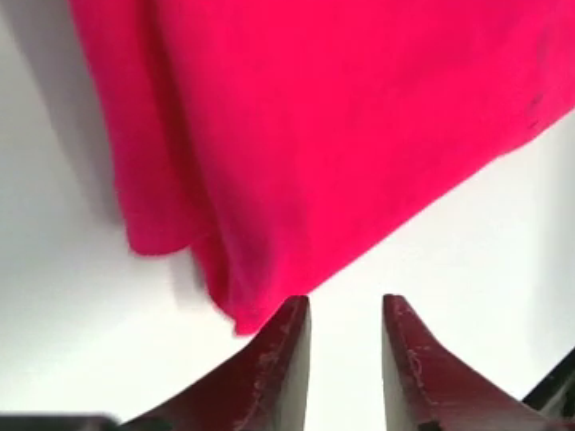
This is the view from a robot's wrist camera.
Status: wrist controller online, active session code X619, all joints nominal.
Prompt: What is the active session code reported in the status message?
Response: The active session code is X619.

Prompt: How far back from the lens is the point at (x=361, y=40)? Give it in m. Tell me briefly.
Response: Its depth is about 0.161 metres.

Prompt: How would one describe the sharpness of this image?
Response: Rather soft and blurry.

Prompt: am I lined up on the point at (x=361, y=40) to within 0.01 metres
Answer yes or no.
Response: No

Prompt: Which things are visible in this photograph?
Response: A piece of bright fabric in red or pinkish red, two dark gripper fingers, and a dark object at the lower right edge are visible.

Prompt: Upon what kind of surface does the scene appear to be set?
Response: A plain, pale surface.

